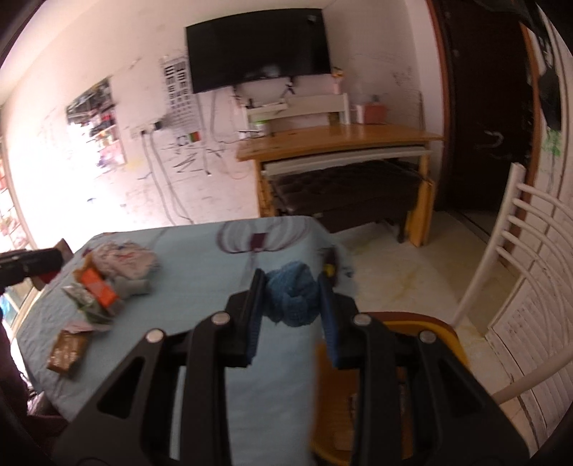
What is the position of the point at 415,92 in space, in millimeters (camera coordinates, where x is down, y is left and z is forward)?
(-1157, -1090, 1431)

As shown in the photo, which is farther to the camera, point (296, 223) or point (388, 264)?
point (388, 264)

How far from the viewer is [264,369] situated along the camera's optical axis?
14.9 cm

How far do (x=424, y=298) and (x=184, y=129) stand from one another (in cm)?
184.8

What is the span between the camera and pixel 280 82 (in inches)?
51.21

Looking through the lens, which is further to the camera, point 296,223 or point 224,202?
point 224,202

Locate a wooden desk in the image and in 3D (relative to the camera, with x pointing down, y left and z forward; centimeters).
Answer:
(340, 142), at (-38.6, -23.3, 95.1)

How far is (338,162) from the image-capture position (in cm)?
96.4

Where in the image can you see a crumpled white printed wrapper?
(124, 264)

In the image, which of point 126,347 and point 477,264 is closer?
point 126,347

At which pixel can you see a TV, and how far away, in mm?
[258, 50], 1109 mm

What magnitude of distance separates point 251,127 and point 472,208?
1.974 m

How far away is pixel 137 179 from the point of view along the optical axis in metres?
1.429

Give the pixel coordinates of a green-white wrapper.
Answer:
(82, 298)

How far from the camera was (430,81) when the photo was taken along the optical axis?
4.139ft

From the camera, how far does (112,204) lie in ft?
4.845

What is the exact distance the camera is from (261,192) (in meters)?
1.050

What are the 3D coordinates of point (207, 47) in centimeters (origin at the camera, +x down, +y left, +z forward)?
(-118.3, 54.6, 102.9)

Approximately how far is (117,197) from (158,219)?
45.6 cm

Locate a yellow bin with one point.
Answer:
[423, 326]

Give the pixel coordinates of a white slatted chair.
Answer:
(519, 258)

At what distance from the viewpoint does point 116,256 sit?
252mm

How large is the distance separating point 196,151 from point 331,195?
1.031 metres
